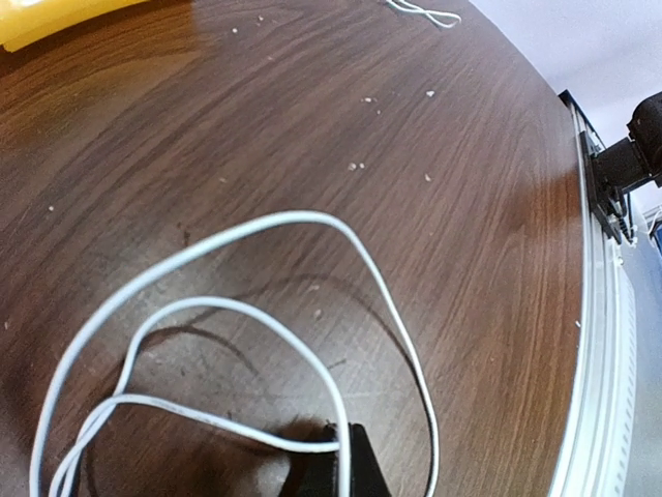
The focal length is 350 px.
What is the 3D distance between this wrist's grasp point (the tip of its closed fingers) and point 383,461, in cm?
2.1

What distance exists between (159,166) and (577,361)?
0.248 meters

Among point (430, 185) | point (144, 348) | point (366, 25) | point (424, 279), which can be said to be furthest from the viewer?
point (366, 25)

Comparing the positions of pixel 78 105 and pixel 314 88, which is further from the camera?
pixel 314 88

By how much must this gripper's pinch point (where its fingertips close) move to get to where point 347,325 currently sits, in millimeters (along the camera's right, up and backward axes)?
(1, 31, -20)

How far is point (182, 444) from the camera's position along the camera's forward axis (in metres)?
0.076

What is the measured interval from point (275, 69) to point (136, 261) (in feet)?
0.346

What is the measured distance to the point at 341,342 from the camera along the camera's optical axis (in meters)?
0.110

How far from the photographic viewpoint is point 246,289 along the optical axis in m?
0.101

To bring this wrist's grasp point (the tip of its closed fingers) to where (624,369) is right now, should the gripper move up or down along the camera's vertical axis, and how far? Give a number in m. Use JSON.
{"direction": "down", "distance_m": 0.043}

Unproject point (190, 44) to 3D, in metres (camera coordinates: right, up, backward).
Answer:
(-0.065, 0.093, -0.123)

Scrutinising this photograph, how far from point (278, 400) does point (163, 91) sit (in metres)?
0.114

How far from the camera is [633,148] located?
292mm

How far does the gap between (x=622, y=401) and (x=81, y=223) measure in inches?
13.96

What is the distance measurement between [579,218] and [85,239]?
34.8cm

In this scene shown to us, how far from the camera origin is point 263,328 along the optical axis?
0.099 m

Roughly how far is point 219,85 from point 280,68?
1.33 inches

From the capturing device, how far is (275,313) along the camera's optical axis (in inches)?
4.04

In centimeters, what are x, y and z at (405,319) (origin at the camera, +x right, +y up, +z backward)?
(2.4, -2.2, -12.6)

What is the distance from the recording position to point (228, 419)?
0.084 metres

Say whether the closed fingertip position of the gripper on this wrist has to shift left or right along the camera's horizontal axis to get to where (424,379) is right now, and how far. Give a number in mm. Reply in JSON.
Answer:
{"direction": "right", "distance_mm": 30}

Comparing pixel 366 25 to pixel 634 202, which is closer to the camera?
pixel 366 25

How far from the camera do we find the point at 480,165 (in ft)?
0.642

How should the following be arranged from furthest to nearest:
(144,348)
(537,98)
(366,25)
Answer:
(537,98)
(366,25)
(144,348)

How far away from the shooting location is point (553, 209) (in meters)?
0.237

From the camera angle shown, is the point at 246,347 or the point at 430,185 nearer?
the point at 246,347

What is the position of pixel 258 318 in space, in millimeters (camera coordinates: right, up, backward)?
(-24, -17, -99)
